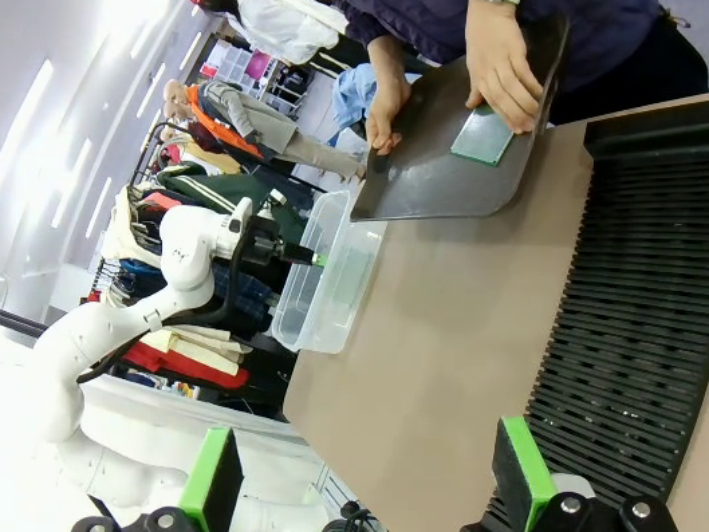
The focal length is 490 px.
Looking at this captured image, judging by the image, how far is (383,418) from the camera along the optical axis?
0.723 meters

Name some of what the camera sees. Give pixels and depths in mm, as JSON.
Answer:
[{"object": "rack", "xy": [653, 312], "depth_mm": 365}]

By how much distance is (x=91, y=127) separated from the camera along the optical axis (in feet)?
15.891

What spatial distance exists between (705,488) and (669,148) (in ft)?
1.021

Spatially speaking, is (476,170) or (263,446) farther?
(263,446)

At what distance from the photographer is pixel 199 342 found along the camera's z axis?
6.728 feet

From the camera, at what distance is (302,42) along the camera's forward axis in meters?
2.351

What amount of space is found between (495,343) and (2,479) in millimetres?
1993

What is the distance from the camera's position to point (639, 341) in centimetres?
36.7

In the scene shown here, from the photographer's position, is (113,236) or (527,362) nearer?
(527,362)

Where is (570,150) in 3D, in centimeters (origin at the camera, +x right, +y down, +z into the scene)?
(27.1, -14.9, 55.8)

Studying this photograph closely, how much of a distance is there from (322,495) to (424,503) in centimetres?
61.0

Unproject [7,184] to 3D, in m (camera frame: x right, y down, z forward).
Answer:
(-2.703, -0.681, 3.048)

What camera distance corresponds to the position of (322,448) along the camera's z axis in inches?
34.19

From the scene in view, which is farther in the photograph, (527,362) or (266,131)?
(266,131)

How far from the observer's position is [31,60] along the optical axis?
266.1 cm

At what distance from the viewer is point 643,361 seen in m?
0.357

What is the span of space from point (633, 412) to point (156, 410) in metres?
2.106
